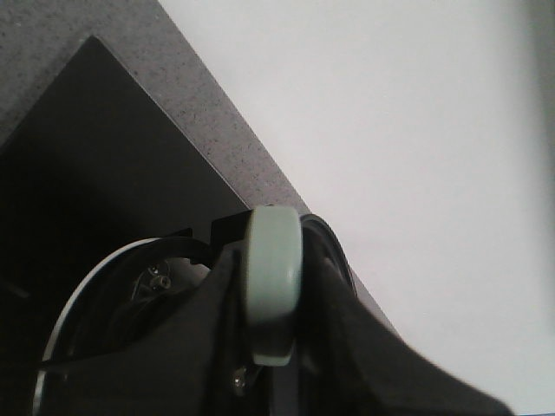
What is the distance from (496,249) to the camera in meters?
0.560

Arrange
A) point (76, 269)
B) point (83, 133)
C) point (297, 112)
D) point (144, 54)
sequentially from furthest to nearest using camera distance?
point (297, 112), point (144, 54), point (83, 133), point (76, 269)

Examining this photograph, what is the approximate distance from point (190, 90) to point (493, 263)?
0.465 m

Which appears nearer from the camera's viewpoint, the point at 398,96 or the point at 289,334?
the point at 289,334

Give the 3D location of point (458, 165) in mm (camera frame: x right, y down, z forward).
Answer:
(194, -24, 460)

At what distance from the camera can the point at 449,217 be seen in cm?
52.3

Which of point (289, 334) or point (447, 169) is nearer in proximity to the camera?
point (289, 334)

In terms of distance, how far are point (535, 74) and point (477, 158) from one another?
104mm

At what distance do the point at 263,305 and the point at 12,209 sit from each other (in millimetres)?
157

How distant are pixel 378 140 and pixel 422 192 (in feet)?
0.323

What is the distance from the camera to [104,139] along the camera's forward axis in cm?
26.7

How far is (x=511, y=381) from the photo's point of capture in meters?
0.865

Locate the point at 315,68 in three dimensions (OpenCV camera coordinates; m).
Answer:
(0.034, -0.111, 0.390)

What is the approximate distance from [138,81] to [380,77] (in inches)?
8.30

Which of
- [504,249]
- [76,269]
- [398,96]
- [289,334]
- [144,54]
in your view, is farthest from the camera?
[504,249]

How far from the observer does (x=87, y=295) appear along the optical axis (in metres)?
0.203

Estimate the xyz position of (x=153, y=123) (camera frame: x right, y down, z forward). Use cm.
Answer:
(-9.3, -4.9, 31.7)

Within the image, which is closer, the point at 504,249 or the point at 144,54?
the point at 144,54

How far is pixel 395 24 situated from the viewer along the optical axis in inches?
13.86

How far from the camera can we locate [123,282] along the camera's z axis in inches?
8.34

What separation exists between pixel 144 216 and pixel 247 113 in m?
0.199

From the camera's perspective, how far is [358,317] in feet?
0.279

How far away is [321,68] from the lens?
0.390 meters
